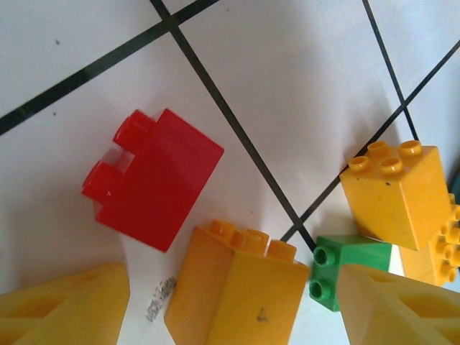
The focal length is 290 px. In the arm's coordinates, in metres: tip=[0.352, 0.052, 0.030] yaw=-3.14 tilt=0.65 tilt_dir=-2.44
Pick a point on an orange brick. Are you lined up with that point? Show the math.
Orange brick: pixel (244, 301)
Going straight down, the gripper lands at: (232, 277)
Error right in the image ~ -0.001 m
Error up in the image ~ -0.004 m
Image right, in the arm's axes = (cos(yaw), sin(yaw)) = (cos(-3.14), sin(-3.14)) = (-1.000, -0.002)
Image up, in the arm's axes = (-sin(yaw), cos(yaw)) = (0.002, -1.000)
Move = error right * image right + error up * image up = -0.001 * (-1.000, -0.002) + (-0.004) * (0.002, -1.000) = (0.001, 0.004) m
New position = tip + move = (0.352, 0.052) + (0.001, 0.004) = (0.353, 0.056) m
Length of the move = sqrt(0.001**2 + 0.004**2) = 0.004 m
Lined up (within 0.02 m)? 0.004 < 0.02, so yes
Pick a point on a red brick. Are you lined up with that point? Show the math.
Red brick: pixel (155, 187)
Going straight down, the gripper lands at: (232, 277)
Error right in the image ~ -0.025 m
Error up in the image ~ 0.032 m
Image right, in the arm's axes = (cos(yaw), sin(yaw)) = (cos(-3.14), sin(-3.14)) = (-1.000, -0.002)
Image up, in the arm's axes = (-sin(yaw), cos(yaw)) = (0.002, -1.000)
Move = error right * image right + error up * image up = -0.025 * (-1.000, -0.002) + 0.032 * (0.002, -1.000) = (0.025, -0.032) m
New position = tip + move = (0.352, 0.052) + (0.025, -0.032) = (0.377, 0.020) m
Length of the move = sqrt(0.025**2 + (-0.032)**2) = 0.041 m
Lined up (within 0.02 m)? 0.041 >= 0.02, so no
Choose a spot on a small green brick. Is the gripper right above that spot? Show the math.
Small green brick: pixel (353, 252)
Going straight down, the gripper lands at: (232, 277)
Error right in the image ~ 0.069 m
Error up in the image ~ -0.004 m
Image right, in the arm's axes = (cos(yaw), sin(yaw)) = (cos(-3.14), sin(-3.14)) = (-1.000, -0.002)
Image up, in the arm's axes = (-sin(yaw), cos(yaw)) = (0.002, -1.000)
Move = error right * image right + error up * image up = 0.069 * (-1.000, -0.002) + (-0.004) * (0.002, -1.000) = (-0.069, 0.004) m
New position = tip + move = (0.352, 0.052) + (-0.069, 0.004) = (0.283, 0.056) m
Length of the move = sqrt((-0.069)**2 + 0.004**2) = 0.069 m
Lined up (within 0.02 m)? 0.069 >= 0.02, so no
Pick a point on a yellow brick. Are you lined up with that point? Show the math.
Yellow brick: pixel (395, 190)
Going straight down, the gripper lands at: (232, 277)
Error right in the image ~ 0.076 m
Error up in the image ~ 0.026 m
Image right, in the arm's axes = (cos(yaw), sin(yaw)) = (cos(-3.14), sin(-3.14)) = (-1.000, -0.002)
Image up, in the arm's axes = (-sin(yaw), cos(yaw)) = (0.002, -1.000)
Move = error right * image right + error up * image up = 0.076 * (-1.000, -0.002) + 0.026 * (0.002, -1.000) = (-0.076, -0.026) m
New position = tip + move = (0.352, 0.052) + (-0.076, -0.026) = (0.276, 0.026) m
Length of the move = sqrt((-0.076)**2 + (-0.026)**2) = 0.080 m
Lined up (within 0.02 m)? 0.080 >= 0.02, so no
